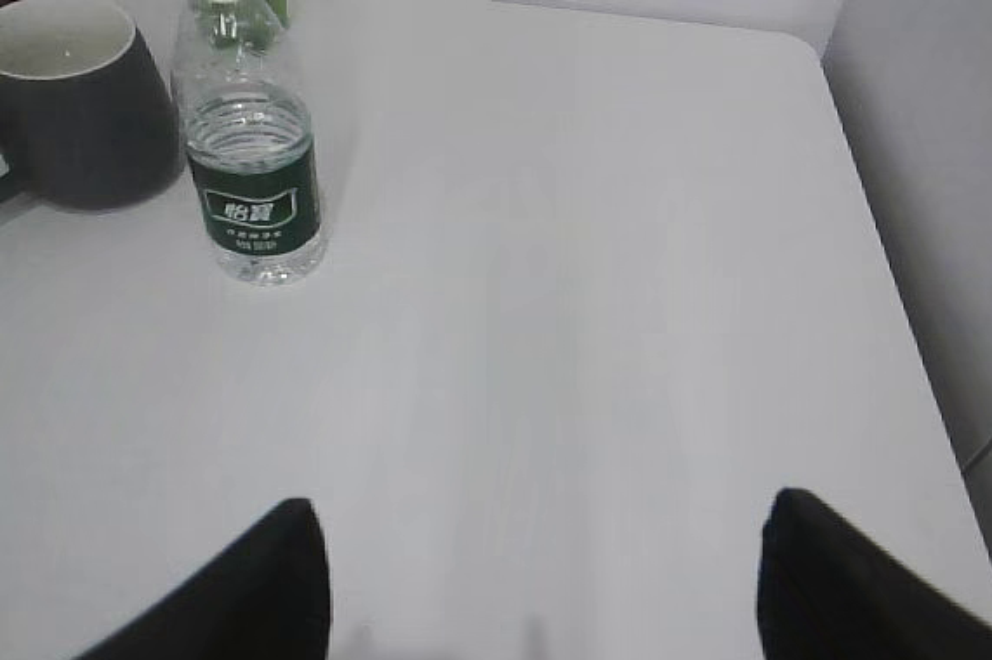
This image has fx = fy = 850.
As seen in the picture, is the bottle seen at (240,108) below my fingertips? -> no
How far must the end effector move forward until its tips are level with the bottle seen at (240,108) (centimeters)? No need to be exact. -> 27
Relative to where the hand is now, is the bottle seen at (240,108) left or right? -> left
